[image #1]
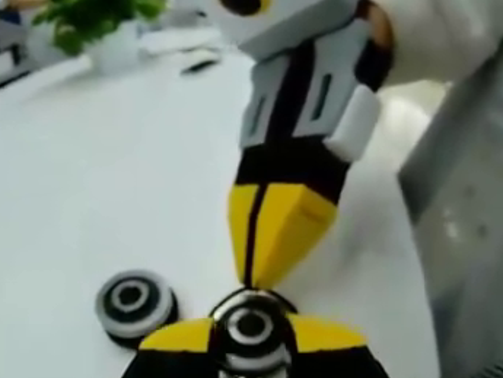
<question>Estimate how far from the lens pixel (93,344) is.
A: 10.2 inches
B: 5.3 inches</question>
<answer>B</answer>
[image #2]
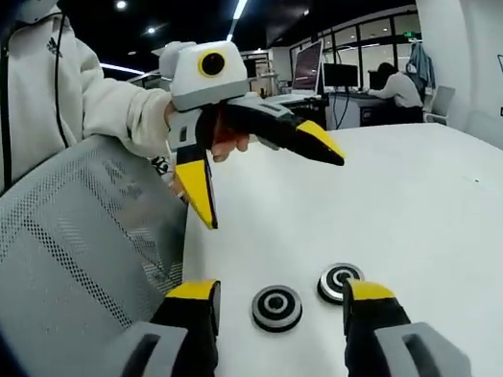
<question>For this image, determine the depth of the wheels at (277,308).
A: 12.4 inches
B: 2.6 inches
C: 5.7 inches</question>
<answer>C</answer>
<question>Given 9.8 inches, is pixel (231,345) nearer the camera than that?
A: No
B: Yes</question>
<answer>B</answer>
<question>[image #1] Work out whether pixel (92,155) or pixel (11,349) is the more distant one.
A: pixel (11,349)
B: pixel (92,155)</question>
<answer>B</answer>
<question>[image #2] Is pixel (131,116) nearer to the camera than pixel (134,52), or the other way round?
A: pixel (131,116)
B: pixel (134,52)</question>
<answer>A</answer>
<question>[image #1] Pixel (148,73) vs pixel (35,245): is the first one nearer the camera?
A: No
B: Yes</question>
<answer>A</answer>
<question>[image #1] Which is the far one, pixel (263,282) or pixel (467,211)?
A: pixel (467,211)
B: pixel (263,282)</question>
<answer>A</answer>
